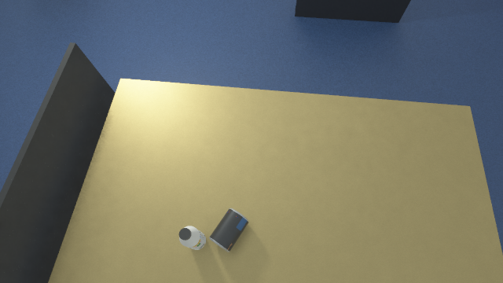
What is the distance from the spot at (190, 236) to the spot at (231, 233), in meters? roughly 0.135 m
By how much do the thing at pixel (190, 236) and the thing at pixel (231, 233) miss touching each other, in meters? roughly 0.017 m
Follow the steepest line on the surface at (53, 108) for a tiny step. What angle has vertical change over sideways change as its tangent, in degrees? roughly 90°
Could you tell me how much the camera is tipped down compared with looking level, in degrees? roughly 66°
